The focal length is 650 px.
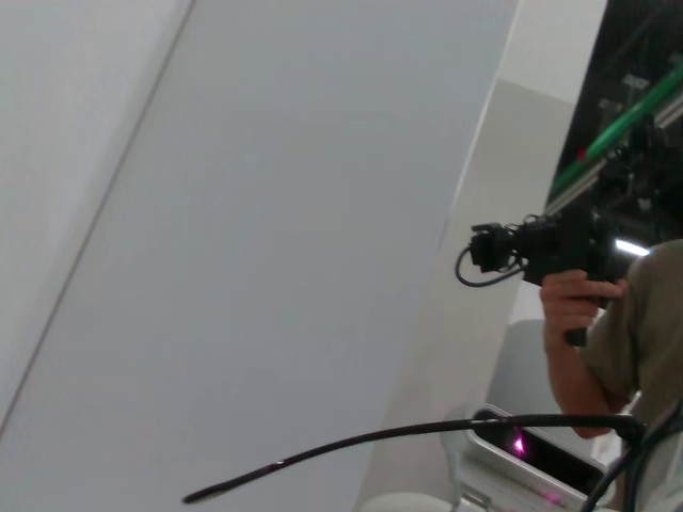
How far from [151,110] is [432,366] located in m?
1.080

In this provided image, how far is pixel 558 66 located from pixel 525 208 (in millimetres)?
440

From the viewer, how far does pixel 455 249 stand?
5.607 feet

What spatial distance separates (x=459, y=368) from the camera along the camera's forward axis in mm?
1627

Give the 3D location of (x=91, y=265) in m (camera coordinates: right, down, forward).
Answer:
(-0.269, 0.007, 0.724)

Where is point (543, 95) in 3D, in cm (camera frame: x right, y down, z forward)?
(58.2, -45.6, 182.0)

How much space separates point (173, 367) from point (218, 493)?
0.462 feet

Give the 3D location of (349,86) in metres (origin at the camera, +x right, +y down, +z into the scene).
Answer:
(0.018, -0.201, 0.760)

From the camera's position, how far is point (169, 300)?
0.719 metres

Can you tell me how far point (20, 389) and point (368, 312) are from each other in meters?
0.385

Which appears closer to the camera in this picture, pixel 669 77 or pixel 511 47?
pixel 511 47

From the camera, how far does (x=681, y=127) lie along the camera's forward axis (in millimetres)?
3219

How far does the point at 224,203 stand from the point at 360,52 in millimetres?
239

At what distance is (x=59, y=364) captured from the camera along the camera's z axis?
710mm

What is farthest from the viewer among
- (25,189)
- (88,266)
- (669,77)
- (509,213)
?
(669,77)

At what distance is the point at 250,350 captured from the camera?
0.711 m

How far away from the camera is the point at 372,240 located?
28.69 inches

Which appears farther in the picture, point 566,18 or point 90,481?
point 566,18

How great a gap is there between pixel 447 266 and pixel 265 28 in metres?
1.035

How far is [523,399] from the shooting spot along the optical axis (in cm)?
237.0

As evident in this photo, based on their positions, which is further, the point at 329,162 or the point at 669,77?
the point at 669,77

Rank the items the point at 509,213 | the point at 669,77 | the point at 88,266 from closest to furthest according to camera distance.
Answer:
the point at 88,266
the point at 509,213
the point at 669,77

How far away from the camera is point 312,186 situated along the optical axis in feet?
2.425
